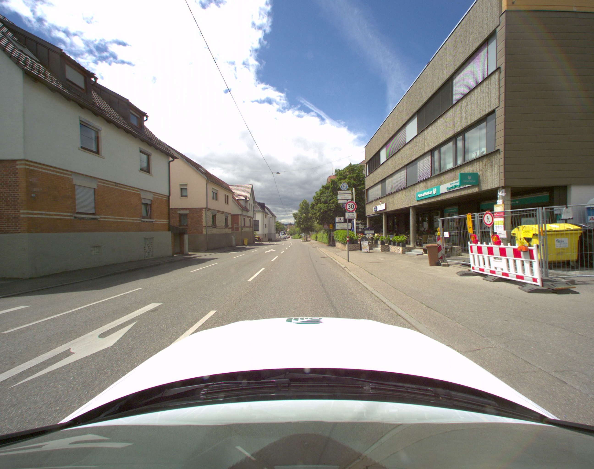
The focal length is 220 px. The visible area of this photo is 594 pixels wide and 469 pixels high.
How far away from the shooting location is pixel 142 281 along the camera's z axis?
7992mm

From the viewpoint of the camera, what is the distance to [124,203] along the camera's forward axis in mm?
12685

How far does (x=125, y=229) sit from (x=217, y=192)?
48.1 ft

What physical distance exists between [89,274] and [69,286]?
222 centimetres

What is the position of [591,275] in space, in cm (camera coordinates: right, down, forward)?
(741, 106, 566)

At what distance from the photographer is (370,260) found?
12283 millimetres

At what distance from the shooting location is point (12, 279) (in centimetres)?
814

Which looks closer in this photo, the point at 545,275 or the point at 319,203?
the point at 545,275

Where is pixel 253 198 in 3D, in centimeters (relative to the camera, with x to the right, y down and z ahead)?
(-967, -695, 4522)

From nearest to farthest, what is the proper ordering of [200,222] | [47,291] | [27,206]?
[47,291]
[27,206]
[200,222]

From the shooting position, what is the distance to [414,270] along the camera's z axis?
8.62 metres

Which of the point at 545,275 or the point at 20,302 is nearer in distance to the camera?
the point at 20,302

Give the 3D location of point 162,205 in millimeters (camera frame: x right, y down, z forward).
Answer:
(-10072, -2016, 16155)

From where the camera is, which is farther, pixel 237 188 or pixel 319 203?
pixel 237 188

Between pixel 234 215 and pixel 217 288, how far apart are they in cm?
3165

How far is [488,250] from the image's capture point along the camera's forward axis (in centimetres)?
676

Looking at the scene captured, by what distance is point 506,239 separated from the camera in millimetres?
8385

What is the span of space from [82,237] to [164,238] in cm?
601

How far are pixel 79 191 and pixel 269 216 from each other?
65444 millimetres

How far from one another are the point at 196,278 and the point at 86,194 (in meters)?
7.39

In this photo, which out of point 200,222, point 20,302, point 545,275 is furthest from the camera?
point 200,222

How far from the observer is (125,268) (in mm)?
10798

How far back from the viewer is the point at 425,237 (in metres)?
16.5
